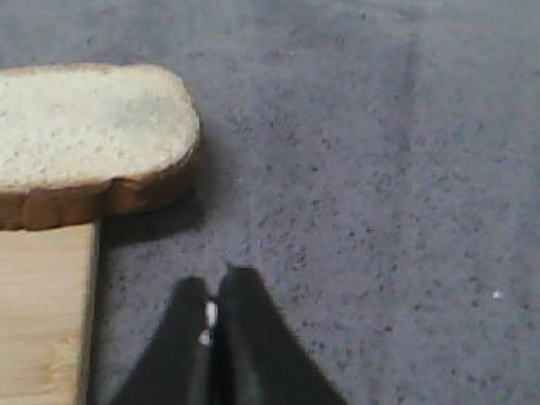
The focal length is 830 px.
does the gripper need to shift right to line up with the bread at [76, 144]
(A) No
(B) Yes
A

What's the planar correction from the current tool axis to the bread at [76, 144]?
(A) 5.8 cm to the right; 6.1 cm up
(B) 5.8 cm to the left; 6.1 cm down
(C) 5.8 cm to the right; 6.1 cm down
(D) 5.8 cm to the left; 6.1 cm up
B

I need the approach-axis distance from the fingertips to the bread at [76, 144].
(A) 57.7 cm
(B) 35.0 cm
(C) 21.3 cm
C

